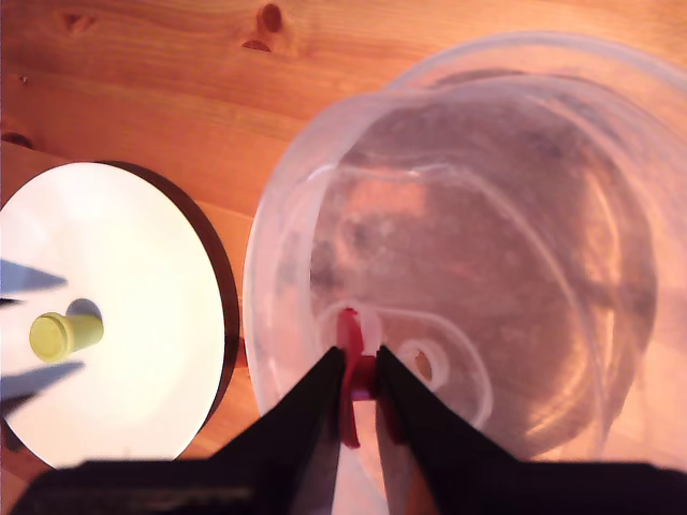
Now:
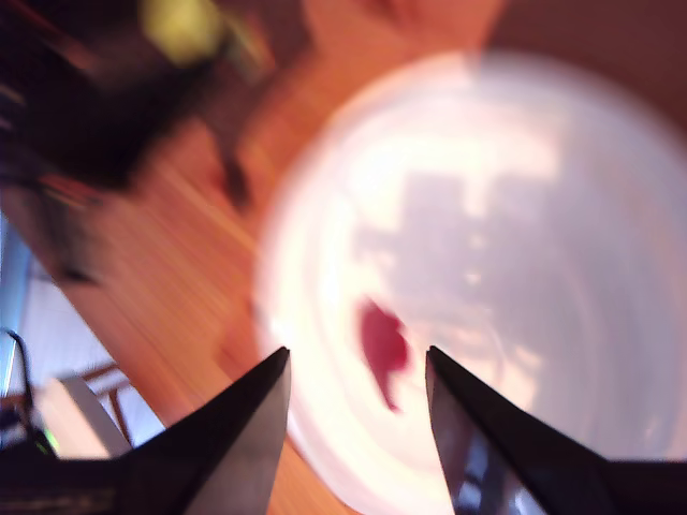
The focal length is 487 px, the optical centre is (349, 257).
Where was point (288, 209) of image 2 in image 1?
out of view
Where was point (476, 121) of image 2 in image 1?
[71, 190]
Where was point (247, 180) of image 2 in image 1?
out of view
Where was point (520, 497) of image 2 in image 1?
on the gripper
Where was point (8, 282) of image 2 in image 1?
out of view
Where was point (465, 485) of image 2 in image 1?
on the gripper
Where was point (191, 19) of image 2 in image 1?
out of view
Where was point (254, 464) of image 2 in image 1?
on the gripper
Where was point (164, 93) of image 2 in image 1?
out of view
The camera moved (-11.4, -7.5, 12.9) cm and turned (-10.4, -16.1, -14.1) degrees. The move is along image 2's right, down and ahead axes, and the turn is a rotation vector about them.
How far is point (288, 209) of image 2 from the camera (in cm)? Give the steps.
In image 1: out of view, so can't triangulate
Depth ≈ 28.4 cm
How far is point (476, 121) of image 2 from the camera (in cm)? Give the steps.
In image 1: (71, 190)
Lens distortion: small
Without the rotation = (71, 190) rotated by (10.4, 16.1, 14.1) degrees = (254, 62)
Disparity in x = 254 - 476 = -222 px
Pixels from centre = 254 - 349 = -95 px
Depth = (focal length * move right - pixels from centre * move ahead) / disparity = (487 * (-11.4) - (-95) * 12.9) / (-222) = (-5551.8 - (-1225.5)) / (-222) = -4326.3 / (-222) = 19.5 cm
